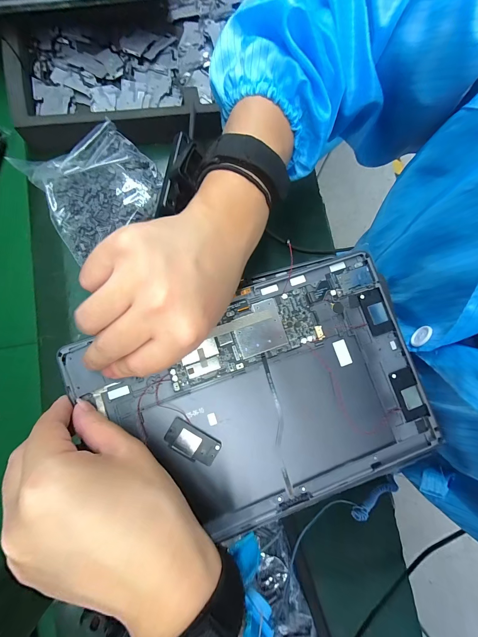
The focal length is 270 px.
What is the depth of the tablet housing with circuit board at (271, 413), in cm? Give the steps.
Edges: (68, 398), (383, 281)
Physical size ~ 25.9 cm
Size in the image = sqrt((383 - 68)**2 + (398 - 281)**2) = 336 px
Depth = focal length * physical size / size in the image = 270 * 25.9 / 336 = 20.8 cm
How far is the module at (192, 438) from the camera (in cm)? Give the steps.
Edges: (168, 428), (215, 457)
Physical size ~ 4.1 cm
Size in the image = sqrt((215 - 168)**2 + (457 - 428)**2) = 55 px
Depth = focal length * physical size / size in the image = 270 * 4.1 / 55 = 20.1 cm
